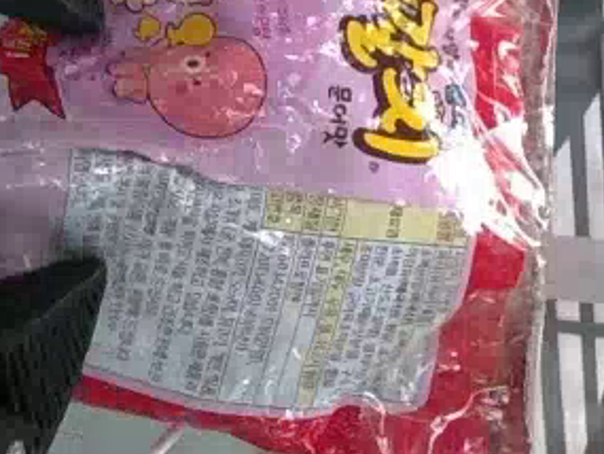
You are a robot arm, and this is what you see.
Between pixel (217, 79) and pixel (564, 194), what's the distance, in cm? around 461.6 cm
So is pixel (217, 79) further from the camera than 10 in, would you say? no
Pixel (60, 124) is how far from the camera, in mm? around 163 mm
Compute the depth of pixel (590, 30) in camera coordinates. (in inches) around 189.2 in
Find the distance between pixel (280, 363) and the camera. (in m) around 0.168 m
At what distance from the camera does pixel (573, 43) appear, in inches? around 177.1 in
